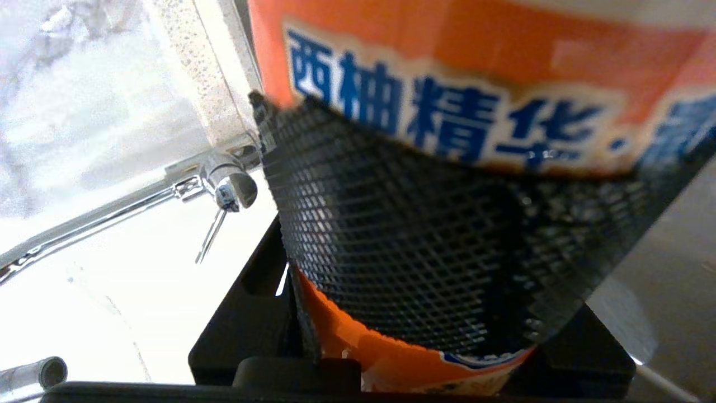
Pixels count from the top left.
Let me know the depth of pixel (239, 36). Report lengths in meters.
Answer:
0.360 m, roughly.
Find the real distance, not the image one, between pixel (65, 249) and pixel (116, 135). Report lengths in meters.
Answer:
My estimate is 0.139 m.
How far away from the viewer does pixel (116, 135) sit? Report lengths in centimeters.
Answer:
Around 40.8 cm.
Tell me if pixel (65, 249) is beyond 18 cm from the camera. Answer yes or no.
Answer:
Yes.
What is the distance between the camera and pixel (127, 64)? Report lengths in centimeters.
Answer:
Roughly 38.9 cm from the viewpoint.
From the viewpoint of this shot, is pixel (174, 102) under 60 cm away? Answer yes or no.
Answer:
Yes.
